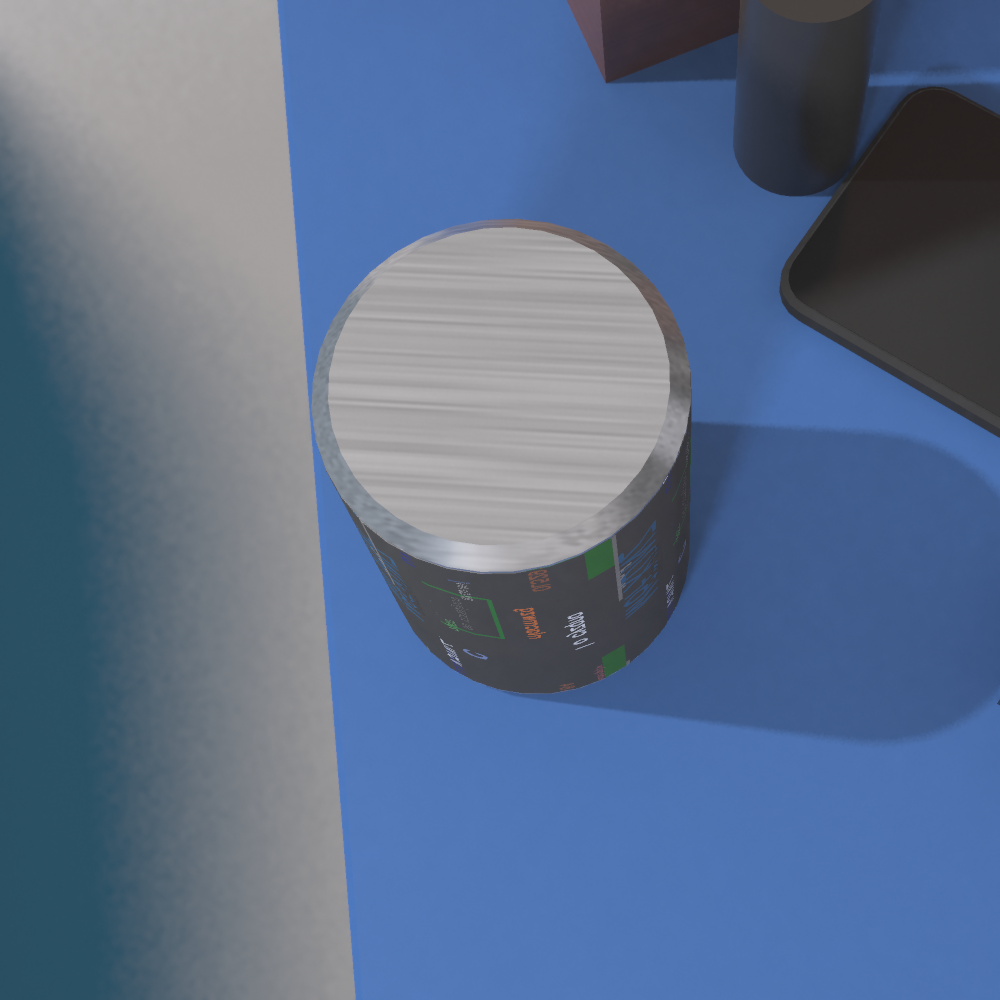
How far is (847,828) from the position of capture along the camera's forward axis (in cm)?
42.4

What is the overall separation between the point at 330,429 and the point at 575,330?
0.051 meters

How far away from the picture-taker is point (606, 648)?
412 mm

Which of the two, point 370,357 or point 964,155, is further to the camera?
point 964,155

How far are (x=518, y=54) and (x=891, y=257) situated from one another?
0.119m

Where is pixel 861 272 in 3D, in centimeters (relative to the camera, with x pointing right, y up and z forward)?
(9.1, 5.8, 46.0)

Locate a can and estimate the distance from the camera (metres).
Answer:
[514,449], 0.345 metres

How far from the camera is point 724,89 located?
0.491 metres

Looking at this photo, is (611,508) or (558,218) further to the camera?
(558,218)

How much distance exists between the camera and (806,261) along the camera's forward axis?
46.3 cm

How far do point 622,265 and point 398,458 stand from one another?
0.192ft

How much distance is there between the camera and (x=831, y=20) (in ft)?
1.322

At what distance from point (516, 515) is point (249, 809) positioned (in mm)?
748

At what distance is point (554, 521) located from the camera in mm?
339

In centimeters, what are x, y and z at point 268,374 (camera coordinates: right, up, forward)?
(-14.5, 7.9, 114.1)

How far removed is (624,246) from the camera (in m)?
0.478

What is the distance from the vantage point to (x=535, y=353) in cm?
35.1

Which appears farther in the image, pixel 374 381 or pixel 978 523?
pixel 978 523
